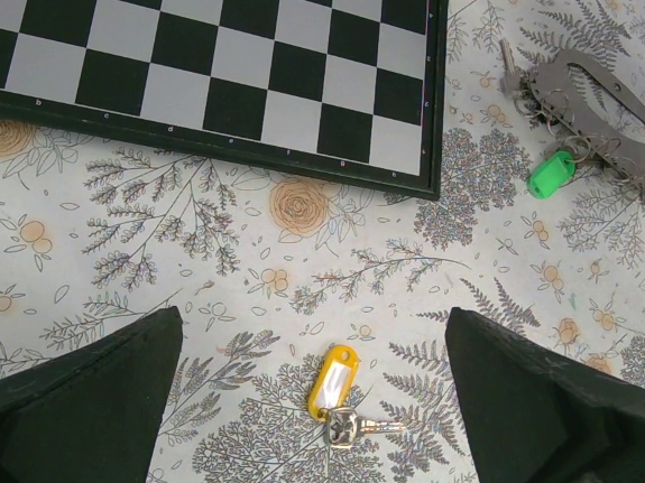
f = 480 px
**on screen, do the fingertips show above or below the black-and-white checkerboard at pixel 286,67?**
below

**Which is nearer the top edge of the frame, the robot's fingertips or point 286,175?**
point 286,175

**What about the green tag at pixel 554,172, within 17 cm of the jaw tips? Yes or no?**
no

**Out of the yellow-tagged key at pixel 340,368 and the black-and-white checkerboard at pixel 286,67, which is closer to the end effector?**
the yellow-tagged key

